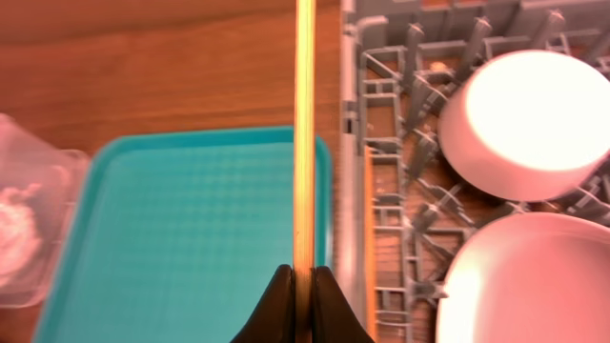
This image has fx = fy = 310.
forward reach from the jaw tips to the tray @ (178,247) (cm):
19.5
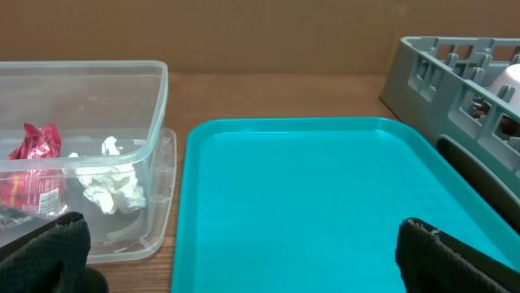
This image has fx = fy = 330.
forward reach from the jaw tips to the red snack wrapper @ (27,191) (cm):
13.7
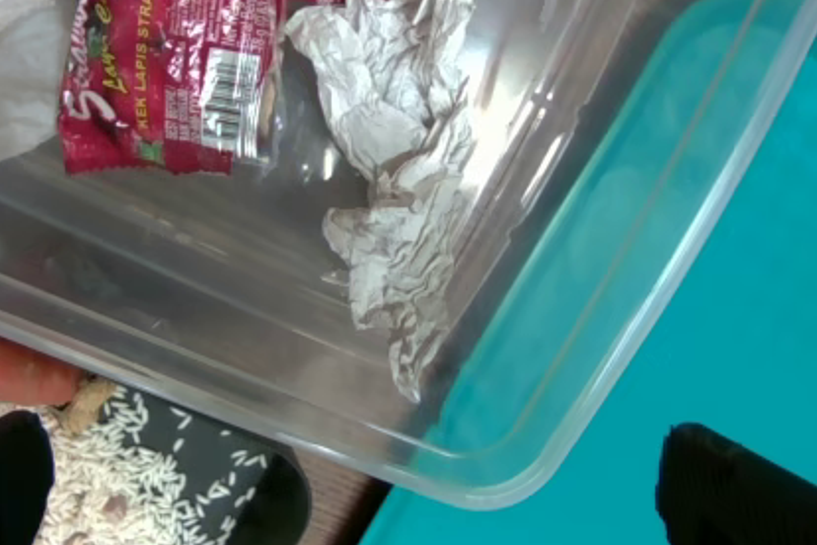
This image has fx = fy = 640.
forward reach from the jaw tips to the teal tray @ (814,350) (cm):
16.0
